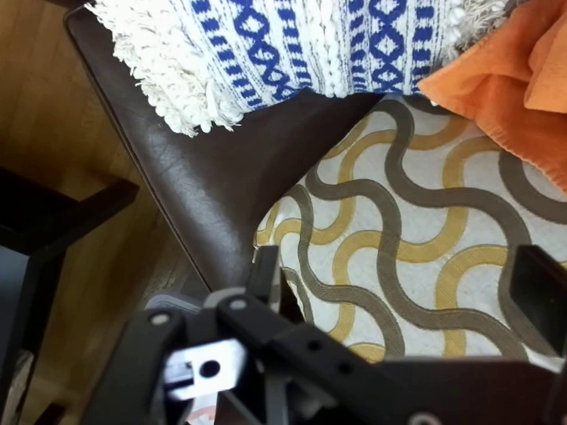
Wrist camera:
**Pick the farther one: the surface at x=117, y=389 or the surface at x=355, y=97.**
The surface at x=355, y=97 is the farther one.

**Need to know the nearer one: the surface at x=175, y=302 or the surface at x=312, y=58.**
The surface at x=312, y=58 is the nearer one.

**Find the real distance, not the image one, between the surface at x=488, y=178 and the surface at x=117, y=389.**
About 43.7 centimetres.

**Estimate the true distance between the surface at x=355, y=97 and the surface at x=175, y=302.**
Approximately 67.0 centimetres.

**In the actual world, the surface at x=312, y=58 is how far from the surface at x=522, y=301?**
I'd say 39.3 centimetres.

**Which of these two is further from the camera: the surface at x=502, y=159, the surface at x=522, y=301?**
The surface at x=502, y=159 is deeper.

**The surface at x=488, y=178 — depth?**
It's 44.0 centimetres away.

